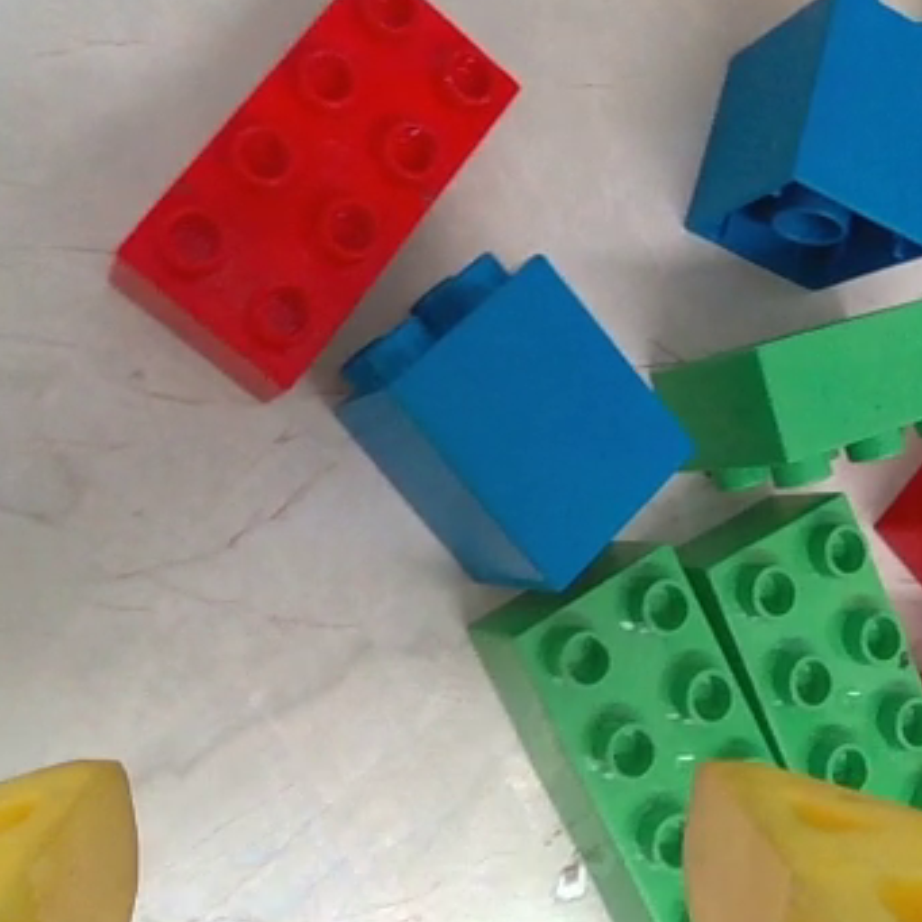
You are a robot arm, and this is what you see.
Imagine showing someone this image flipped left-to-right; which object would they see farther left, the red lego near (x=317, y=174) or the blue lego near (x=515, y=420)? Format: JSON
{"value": "the blue lego"}
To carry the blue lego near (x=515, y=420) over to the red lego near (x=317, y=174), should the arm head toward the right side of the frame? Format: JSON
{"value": "no"}
